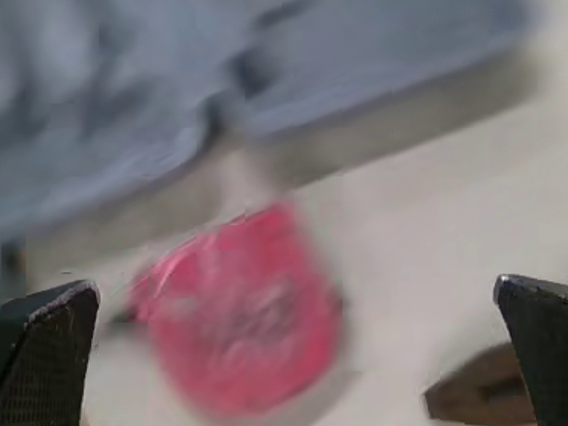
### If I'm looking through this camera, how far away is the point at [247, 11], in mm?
211

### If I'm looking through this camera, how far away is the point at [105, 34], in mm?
200

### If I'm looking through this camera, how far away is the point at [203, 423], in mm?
182

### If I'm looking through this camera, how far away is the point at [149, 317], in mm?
178

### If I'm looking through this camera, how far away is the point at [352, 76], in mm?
215

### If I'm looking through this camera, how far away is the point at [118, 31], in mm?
202

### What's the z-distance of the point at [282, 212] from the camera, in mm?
192

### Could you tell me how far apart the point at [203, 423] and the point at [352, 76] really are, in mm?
127

